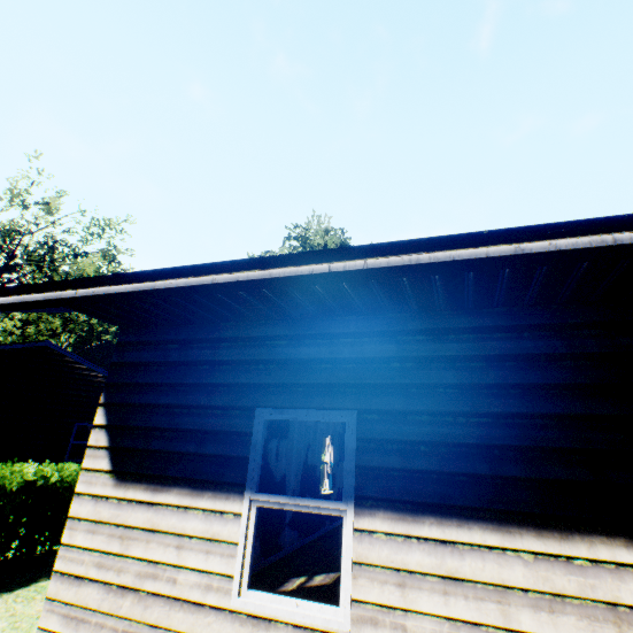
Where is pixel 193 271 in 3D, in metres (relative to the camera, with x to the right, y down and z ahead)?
(-0.94, -0.35, 2.88)

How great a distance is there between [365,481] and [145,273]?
250cm

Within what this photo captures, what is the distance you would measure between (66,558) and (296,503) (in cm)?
256

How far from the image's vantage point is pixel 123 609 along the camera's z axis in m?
3.57

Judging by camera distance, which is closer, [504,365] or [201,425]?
[504,365]

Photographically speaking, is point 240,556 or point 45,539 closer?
point 240,556

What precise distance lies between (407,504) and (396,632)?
834 millimetres

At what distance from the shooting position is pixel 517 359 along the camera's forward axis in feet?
9.87

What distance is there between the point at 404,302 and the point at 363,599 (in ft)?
7.74

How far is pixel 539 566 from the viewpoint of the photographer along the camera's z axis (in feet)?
8.36

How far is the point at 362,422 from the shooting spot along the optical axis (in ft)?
10.9

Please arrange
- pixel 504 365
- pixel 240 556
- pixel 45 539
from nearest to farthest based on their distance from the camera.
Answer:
pixel 504 365, pixel 240 556, pixel 45 539

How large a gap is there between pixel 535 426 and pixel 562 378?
0.44 metres

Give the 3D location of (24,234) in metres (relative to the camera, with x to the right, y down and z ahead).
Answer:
(-23.33, -6.59, 30.58)

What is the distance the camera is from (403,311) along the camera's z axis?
350 centimetres

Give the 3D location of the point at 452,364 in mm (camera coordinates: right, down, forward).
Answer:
(1197, 422, 3186)

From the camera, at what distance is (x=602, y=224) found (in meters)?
1.89

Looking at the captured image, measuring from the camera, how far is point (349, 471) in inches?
126

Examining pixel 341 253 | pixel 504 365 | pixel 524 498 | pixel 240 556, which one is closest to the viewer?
pixel 341 253

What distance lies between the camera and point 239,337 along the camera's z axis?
13.4ft

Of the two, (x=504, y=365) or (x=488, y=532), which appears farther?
(x=504, y=365)

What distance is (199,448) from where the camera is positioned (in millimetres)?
3821

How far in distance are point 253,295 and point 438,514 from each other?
2.36m
